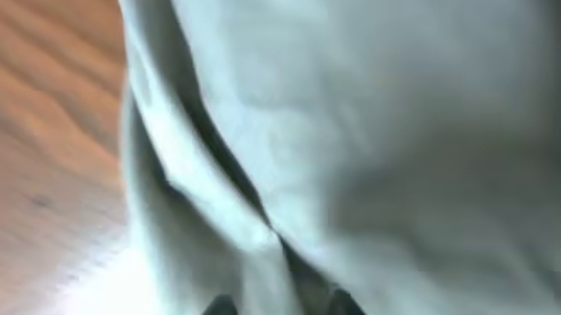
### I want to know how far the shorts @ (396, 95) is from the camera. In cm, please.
Looks like 16.3cm.

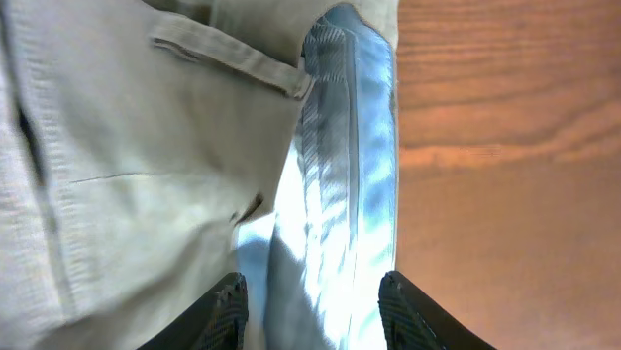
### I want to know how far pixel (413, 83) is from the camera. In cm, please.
Looks like 21.3cm.

